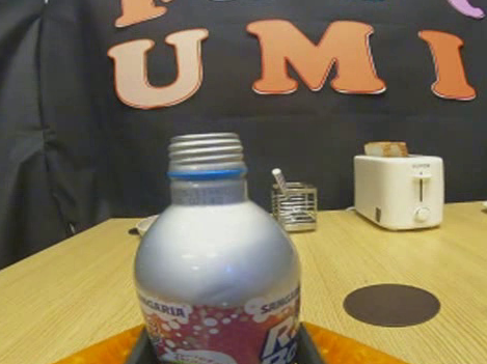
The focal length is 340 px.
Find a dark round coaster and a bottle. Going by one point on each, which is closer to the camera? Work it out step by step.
Dark round coaster: pixel (391, 304), depth: about 28.1 cm
Bottle: pixel (218, 290), depth: about 10.5 cm
Compare the depths: 10.5 < 28.1
Closer: bottle
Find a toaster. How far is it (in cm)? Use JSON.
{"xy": [399, 190], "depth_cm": 50.1}
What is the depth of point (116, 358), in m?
0.117
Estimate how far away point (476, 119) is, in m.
0.644
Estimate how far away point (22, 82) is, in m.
0.839
